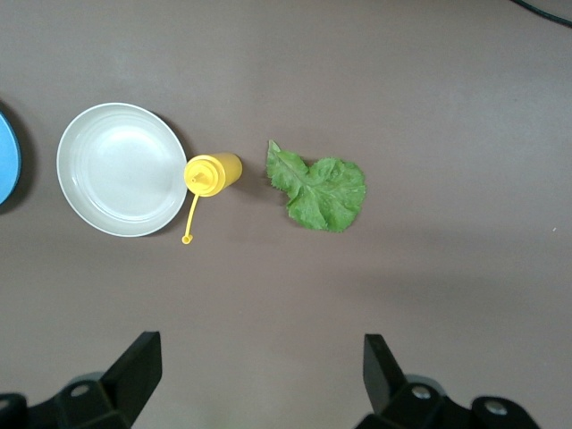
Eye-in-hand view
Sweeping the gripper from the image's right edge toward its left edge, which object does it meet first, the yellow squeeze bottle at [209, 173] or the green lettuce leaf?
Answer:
the green lettuce leaf
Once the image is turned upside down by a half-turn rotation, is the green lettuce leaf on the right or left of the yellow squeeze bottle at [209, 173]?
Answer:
left
